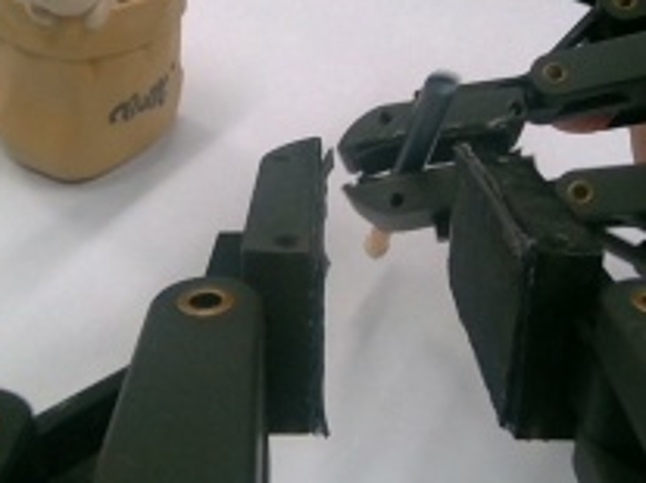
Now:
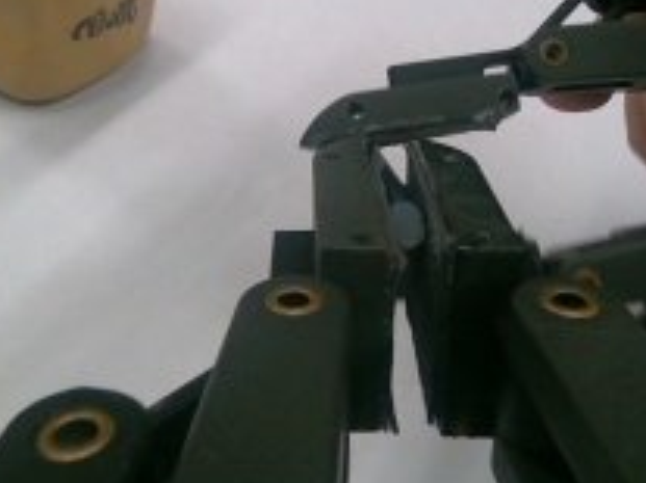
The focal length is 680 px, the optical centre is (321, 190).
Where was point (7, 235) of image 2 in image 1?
[49, 305]
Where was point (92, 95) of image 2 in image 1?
[125, 172]
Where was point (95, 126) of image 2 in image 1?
[128, 201]
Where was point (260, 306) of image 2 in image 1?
on the gripper
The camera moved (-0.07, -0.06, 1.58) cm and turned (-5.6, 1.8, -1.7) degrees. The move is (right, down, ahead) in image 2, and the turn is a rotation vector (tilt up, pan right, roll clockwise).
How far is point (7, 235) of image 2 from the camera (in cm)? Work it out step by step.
In image 1: (49, 305)
Lens distortion: small
Without the rotation = (49, 305) rotated by (5.6, -1.8, 1.7) degrees = (25, 230)
Parallax in x = 25 − 7 = 18 px
Pixels from centre = 25 − 321 = -296 px
Depth = (focal length × move right − pixels from centre × move ahead) / parallax = (680 × (-0.07) − (-296) × 1.58) / 18 = (-47.6 − (-467.68)) / 18 = 420.08 / 18 = 23.3 cm
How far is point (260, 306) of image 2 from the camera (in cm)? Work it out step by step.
In image 1: it moves with the camera, so can't triangulate
Estimated depth ≈ 7.1 cm
